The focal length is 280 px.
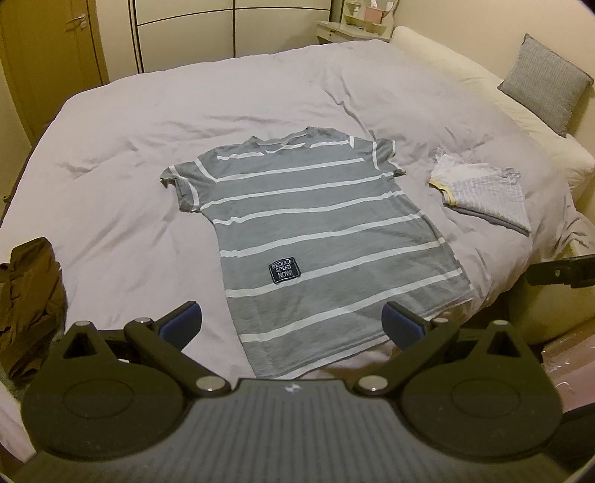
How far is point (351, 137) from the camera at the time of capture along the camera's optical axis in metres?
0.775

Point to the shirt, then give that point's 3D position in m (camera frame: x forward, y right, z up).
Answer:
(316, 238), at (0.526, 0.041, 0.006)

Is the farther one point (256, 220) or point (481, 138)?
point (481, 138)

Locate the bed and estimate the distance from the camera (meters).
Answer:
(112, 156), 0.630 meters

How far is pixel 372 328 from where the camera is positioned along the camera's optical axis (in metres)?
0.431

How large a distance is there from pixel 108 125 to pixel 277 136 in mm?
583

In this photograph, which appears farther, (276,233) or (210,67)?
(210,67)

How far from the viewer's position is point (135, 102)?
31.99 inches

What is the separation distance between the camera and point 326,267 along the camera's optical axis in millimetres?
486

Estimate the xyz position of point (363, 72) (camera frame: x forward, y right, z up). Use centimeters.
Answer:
(95.5, 27.7, 69.0)

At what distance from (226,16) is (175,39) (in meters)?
0.422

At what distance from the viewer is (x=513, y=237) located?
0.586m

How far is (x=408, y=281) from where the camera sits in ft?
1.598

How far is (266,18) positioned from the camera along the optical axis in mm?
1657

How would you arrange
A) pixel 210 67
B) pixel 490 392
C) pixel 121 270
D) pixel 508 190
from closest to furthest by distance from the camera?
1. pixel 490 392
2. pixel 121 270
3. pixel 508 190
4. pixel 210 67

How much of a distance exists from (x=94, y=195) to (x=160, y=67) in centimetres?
174.3

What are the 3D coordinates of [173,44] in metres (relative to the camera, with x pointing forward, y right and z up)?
(1.546, -0.916, 1.482)

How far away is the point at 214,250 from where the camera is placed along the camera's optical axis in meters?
0.497

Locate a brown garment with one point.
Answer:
(30, 297)

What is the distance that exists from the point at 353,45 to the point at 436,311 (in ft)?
4.781
